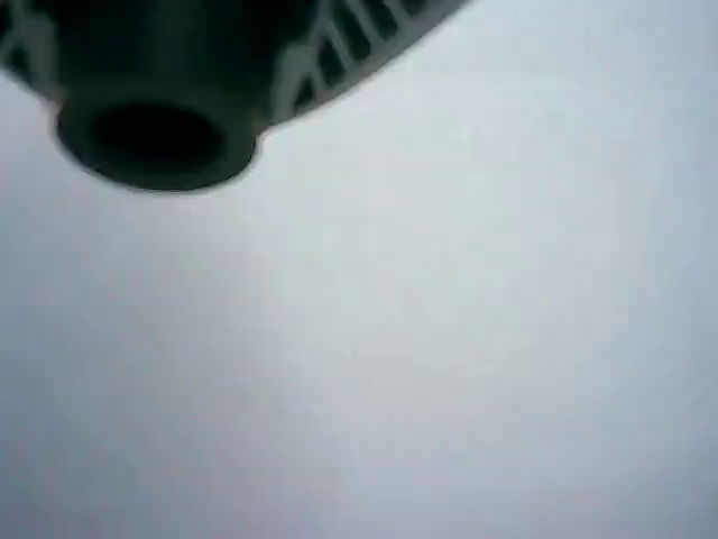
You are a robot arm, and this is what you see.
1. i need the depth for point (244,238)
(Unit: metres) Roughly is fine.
Around 0.16 m
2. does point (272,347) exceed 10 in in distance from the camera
No
